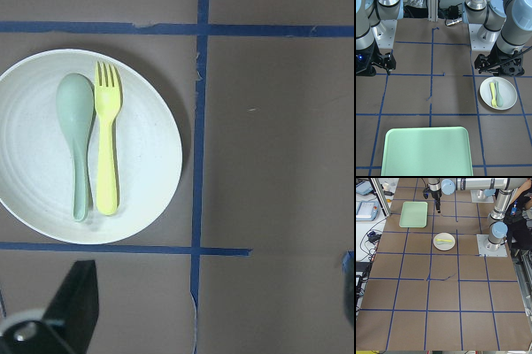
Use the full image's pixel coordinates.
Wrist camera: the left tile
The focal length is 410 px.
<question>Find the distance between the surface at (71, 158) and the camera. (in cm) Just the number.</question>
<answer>42.3</answer>
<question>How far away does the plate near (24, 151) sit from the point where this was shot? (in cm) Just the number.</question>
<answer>42.1</answer>
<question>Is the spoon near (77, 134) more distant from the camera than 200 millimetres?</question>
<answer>Yes</answer>
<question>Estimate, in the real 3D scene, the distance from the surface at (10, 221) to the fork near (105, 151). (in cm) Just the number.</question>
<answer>14.8</answer>
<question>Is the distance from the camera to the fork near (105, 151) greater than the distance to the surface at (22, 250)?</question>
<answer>No</answer>
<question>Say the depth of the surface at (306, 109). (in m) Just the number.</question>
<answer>0.393</answer>
